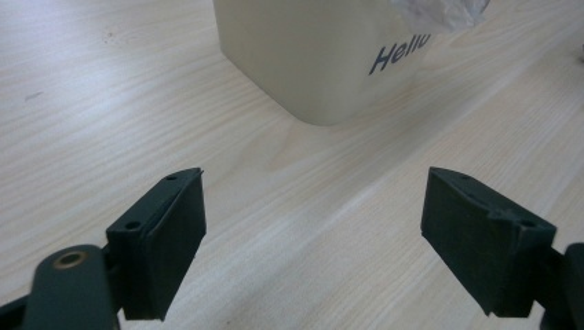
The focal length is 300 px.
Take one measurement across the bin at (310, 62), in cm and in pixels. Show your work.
Physical span ~ 15.1 cm
Edges: (232, 62), (418, 62)
Span in pixels = 418 - 232 = 186 px
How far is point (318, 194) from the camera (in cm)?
18.6
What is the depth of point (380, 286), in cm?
15.6
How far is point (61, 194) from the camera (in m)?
0.169
